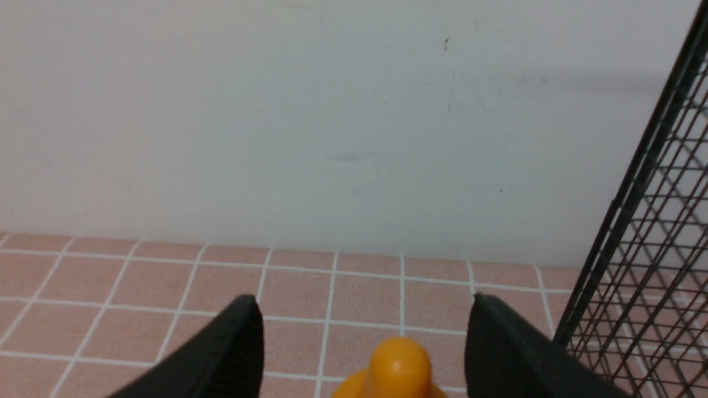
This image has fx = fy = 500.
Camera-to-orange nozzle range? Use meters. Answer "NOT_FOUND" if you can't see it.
0.090m.
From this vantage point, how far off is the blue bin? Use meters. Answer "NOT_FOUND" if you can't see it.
NOT_FOUND
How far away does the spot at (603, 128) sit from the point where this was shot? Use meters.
Looks like 0.293m.
